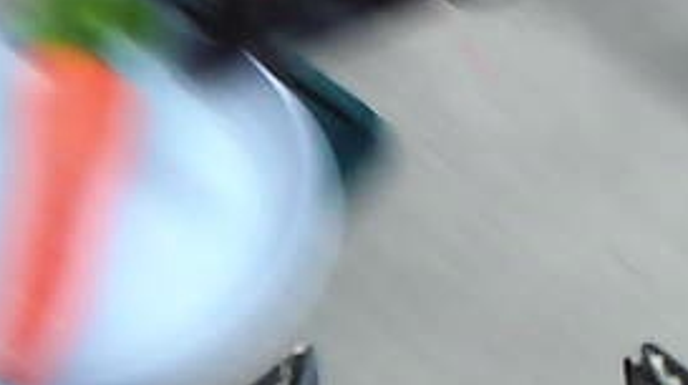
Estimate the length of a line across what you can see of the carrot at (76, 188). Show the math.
Physical size ≈ 4.8 cm
Endpoints: (8, 181), (116, 193)
Size in pixels = √((116 − 8)² + (193 − 181)²) = 109 px
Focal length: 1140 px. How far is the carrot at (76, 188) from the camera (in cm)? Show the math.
Depth = focal length × physical size ÷ size in pixels = 1140 × 4.8 ÷ 109 = 50.2 cm
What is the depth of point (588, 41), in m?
0.618
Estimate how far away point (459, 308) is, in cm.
49.1
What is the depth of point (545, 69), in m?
0.599
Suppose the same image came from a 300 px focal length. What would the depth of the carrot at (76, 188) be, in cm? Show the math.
Depth = focal length × physical size ÷ size in pixels = 300 × 4.8 ÷ 109 = 13.2 cm
